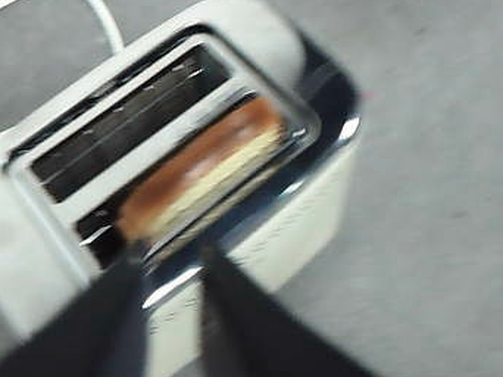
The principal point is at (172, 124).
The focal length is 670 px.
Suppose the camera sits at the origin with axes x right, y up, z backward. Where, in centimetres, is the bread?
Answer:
(4.1, -0.7, -38.1)
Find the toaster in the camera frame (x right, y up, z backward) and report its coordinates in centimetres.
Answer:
(2.3, -0.6, -38.4)
